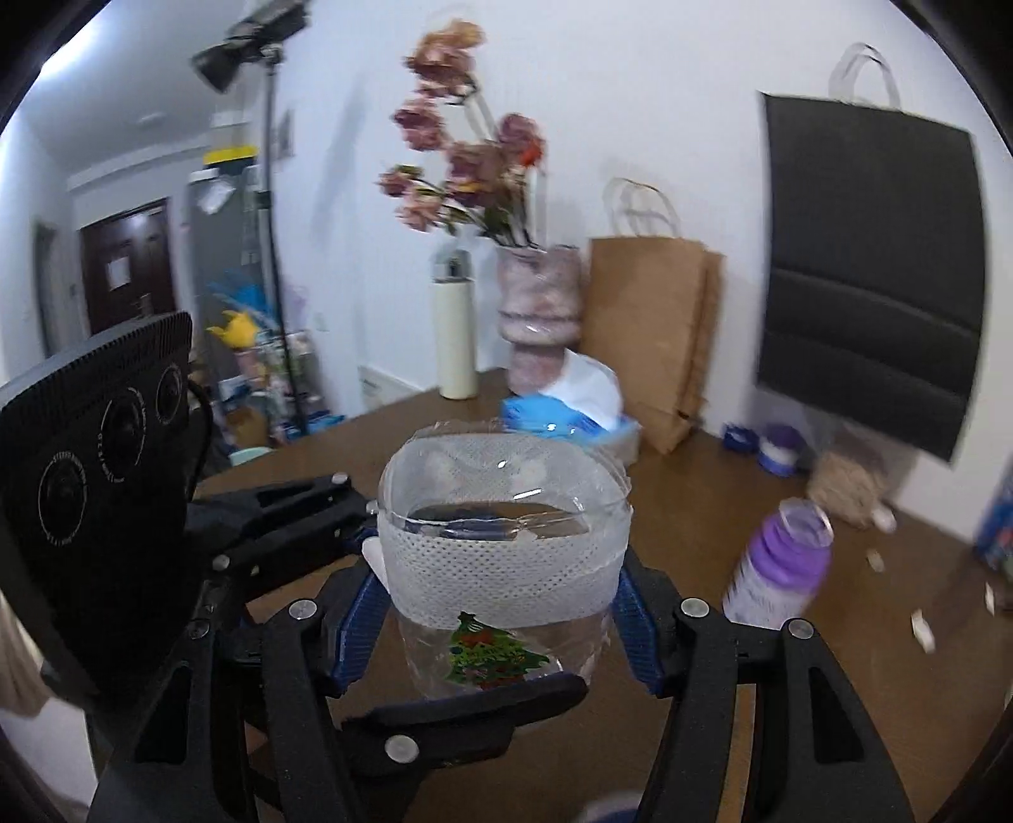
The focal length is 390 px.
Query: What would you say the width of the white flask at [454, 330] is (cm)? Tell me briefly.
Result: Maybe 6.4 centimetres.
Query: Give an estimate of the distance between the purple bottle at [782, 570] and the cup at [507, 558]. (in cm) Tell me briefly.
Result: approx 21.1 centimetres
